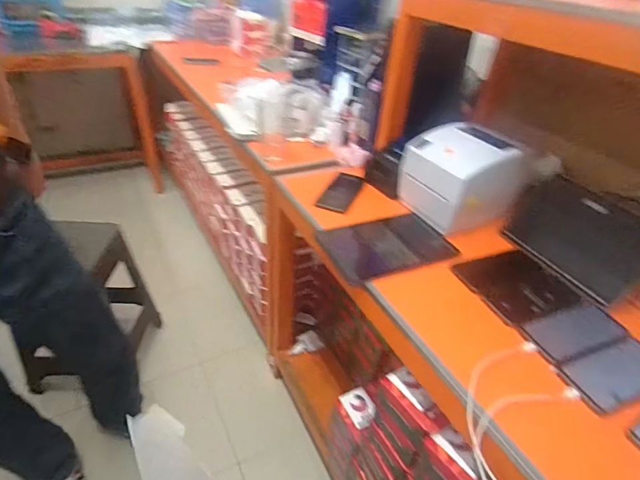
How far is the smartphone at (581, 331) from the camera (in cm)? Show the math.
Edges: (521, 327), (628, 335)
Physical size across the view ~ 17.4 cm
Size in the image = sqrt((628 - 521)**2 + (335 - 327)**2) = 107 px
Focal length ~ 400 px
Distance from the camera = focal length * physical size / size in the image = 400 * 17.4 / 107 = 65.0 cm
